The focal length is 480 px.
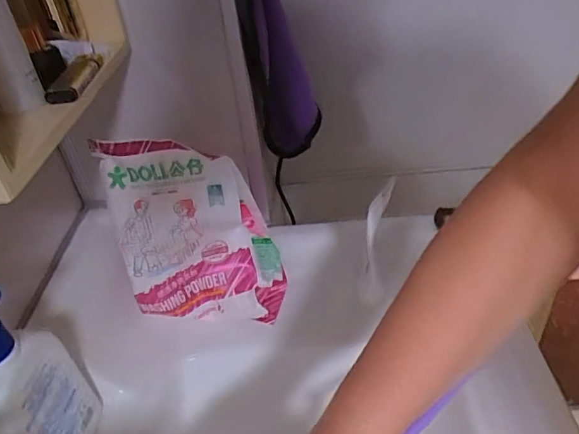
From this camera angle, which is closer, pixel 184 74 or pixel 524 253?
pixel 524 253

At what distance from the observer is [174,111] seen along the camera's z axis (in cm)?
57.5

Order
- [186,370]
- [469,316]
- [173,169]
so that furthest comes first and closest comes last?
1. [186,370]
2. [173,169]
3. [469,316]

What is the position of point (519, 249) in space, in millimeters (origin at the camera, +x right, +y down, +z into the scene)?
(137, 19, 288)

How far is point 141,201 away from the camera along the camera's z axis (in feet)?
1.45

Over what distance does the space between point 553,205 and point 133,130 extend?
467 mm

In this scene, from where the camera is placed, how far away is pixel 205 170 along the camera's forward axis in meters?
0.42

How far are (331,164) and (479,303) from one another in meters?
0.56

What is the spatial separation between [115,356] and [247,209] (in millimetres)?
199

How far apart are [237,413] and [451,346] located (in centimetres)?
28.5

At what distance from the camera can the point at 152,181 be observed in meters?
0.44

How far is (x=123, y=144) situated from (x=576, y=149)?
342 mm

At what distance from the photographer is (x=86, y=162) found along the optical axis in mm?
554

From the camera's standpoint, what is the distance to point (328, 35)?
0.68 meters

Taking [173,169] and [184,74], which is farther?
[184,74]

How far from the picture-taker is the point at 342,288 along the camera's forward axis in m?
0.54

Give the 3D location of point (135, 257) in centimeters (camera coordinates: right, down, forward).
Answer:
(-14.7, 3.8, 45.4)

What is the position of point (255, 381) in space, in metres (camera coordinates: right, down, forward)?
(-0.036, 0.171, 0.498)

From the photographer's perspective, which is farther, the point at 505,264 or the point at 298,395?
the point at 298,395

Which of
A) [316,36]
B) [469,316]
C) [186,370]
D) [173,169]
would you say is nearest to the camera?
[469,316]

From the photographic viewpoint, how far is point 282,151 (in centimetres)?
66.0

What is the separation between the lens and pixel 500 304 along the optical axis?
0.955 ft

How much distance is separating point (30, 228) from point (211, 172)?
8.00 inches
